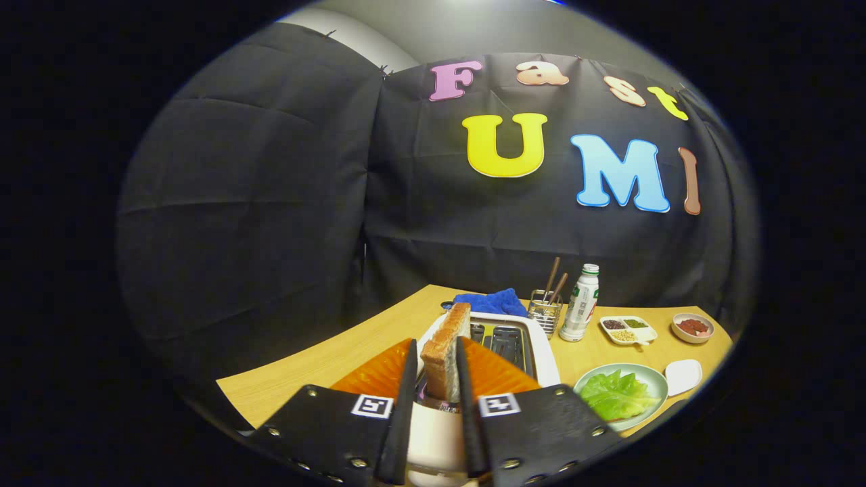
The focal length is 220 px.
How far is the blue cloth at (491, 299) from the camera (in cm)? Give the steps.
True size ~ 16.4 cm
Edges: (456, 295), (521, 303)
Apparent size = sqrt((521 - 456)**2 + (303 - 295)**2) = 65 px
Distance = focal length * true size / apparent size = 220 * 16.4 / 65 = 55.5 cm
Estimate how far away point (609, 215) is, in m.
0.55
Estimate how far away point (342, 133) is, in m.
0.77
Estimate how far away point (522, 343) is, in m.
0.19
